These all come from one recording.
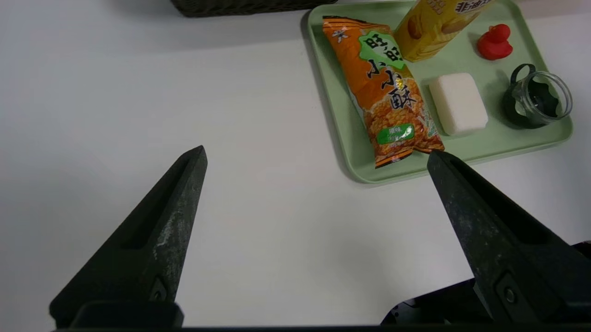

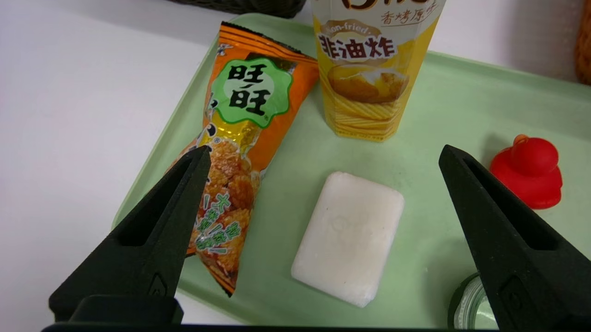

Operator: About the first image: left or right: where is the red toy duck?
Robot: right
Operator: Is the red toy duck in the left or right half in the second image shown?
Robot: right
